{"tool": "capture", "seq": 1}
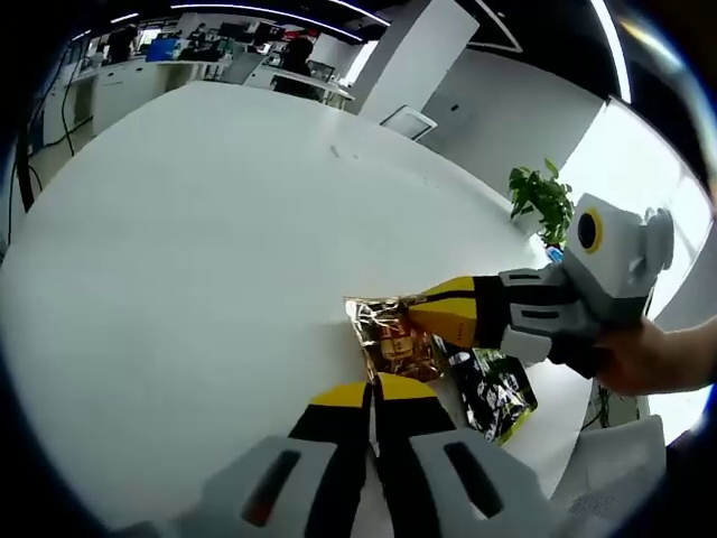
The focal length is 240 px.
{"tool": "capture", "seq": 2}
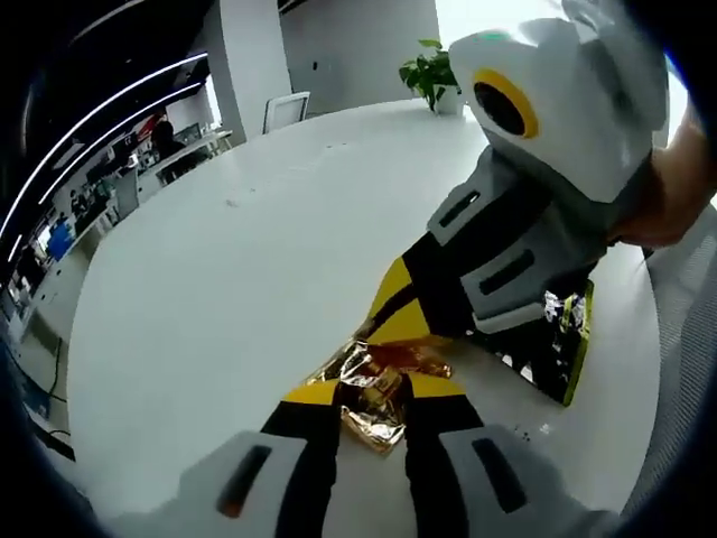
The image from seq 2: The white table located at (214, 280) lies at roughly 0.202 m from the camera.
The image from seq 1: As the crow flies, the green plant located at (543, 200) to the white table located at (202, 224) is 1.026 m.
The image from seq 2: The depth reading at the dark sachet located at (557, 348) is 0.112 m.
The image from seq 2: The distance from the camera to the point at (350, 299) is 0.170 m.
